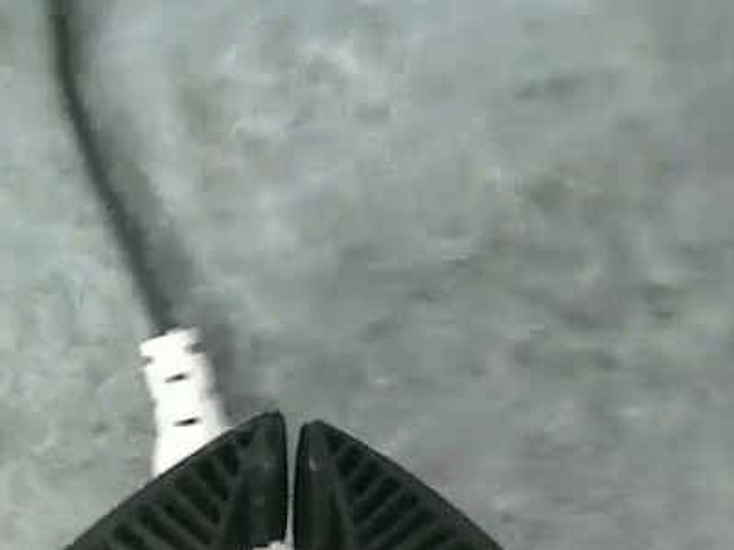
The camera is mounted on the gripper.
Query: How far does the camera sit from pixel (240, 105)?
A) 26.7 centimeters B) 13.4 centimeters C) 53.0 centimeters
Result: B) 13.4 centimeters
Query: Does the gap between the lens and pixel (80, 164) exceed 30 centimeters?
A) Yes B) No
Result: B) No
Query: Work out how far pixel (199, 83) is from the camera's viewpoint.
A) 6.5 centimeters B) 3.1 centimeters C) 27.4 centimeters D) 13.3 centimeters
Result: D) 13.3 centimeters
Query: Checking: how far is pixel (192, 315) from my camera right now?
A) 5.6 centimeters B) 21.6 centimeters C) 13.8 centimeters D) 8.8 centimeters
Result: C) 13.8 centimeters
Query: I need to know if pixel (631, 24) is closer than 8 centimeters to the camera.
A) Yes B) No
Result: B) No
